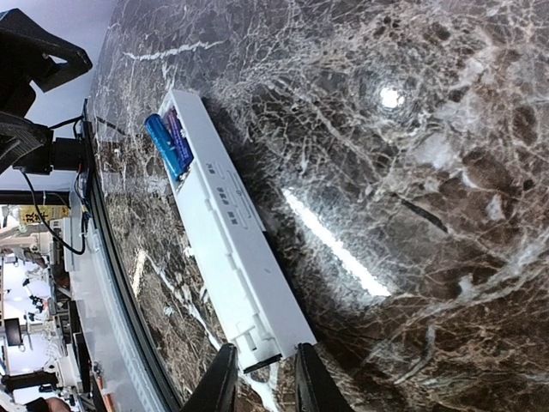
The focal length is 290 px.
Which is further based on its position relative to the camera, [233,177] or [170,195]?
[170,195]

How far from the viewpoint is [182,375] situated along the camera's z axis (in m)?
0.195

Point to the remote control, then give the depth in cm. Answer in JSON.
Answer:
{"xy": [232, 231], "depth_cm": 11.3}

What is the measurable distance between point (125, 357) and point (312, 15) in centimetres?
38.7

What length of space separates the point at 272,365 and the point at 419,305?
3.05 inches

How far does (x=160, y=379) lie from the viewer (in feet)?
0.751

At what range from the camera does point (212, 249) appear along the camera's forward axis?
118 mm

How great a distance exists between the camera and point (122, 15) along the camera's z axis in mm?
392

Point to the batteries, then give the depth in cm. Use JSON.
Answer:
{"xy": [169, 142], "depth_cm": 14.4}

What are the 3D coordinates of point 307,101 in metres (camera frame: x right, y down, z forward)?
(0.016, -0.042, 0.111)

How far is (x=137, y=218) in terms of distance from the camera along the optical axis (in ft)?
0.829

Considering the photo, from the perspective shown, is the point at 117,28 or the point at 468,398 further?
the point at 117,28

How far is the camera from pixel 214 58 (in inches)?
6.35

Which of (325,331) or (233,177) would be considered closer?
(325,331)

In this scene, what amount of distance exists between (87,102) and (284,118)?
63.2 centimetres

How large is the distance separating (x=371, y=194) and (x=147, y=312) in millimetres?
229

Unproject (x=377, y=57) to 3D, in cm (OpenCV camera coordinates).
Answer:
(3.8, -5.2, 8.8)

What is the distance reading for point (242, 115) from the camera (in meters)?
0.140

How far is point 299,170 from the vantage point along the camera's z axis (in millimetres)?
114
